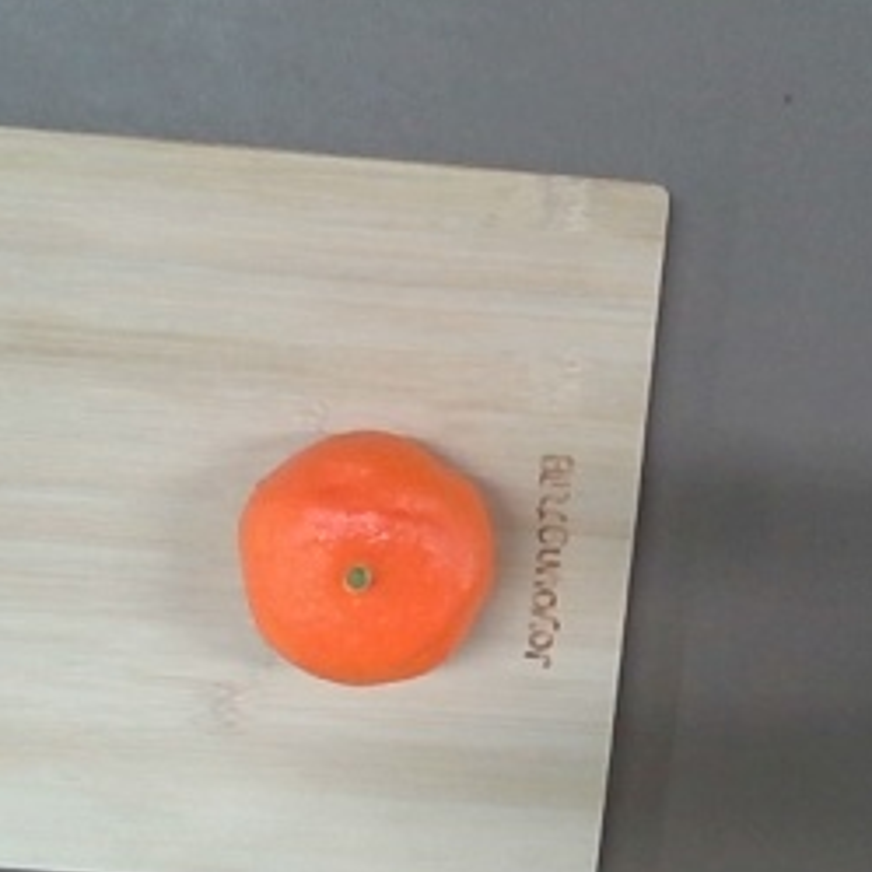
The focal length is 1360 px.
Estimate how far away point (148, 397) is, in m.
0.42
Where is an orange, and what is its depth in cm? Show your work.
Position in the image: (365, 541)
Opposite edges: (239, 558), (492, 558)
Apparent size = 492 - 239 = 253 px
True size ~ 7.2 cm
Depth = focal length * true size / apparent size = 1360 * 7.2 / 253 = 38.7 cm
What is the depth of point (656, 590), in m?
0.46
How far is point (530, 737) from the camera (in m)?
0.45
